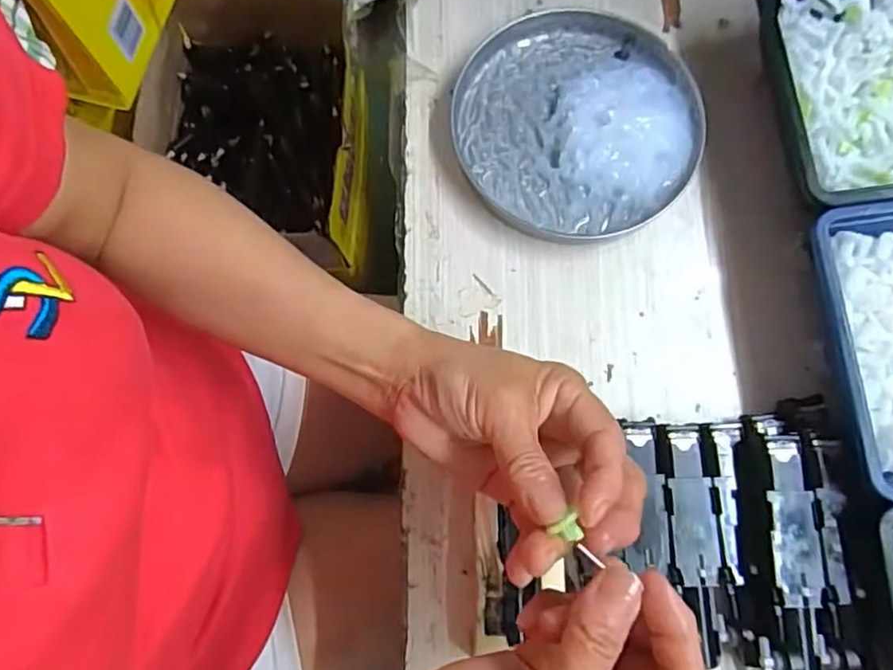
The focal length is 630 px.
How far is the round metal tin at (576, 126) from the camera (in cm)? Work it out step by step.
Opposite edges: (448, 123), (706, 123)
Real size ≈ 15.4 cm
Size in the image = 706 − 448 = 258 px
Distance from the camera = focal length × real size ÷ size in the image = 630 × 15.4 ÷ 258 = 37.6 cm
